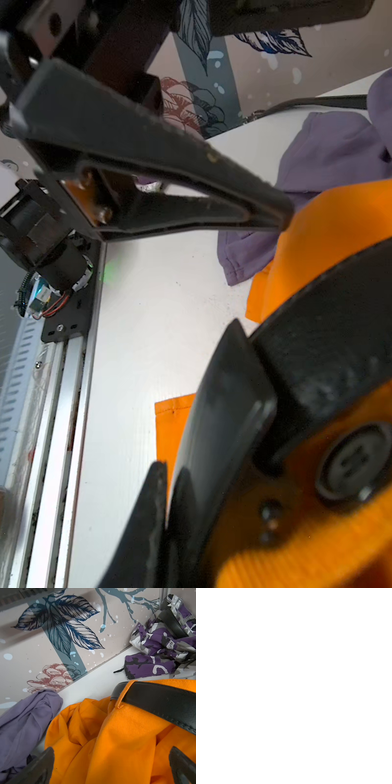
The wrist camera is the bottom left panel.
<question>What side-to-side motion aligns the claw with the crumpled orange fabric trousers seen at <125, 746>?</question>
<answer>1.8 cm right</answer>
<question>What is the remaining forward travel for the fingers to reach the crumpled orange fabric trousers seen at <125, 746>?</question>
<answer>3.5 cm</answer>
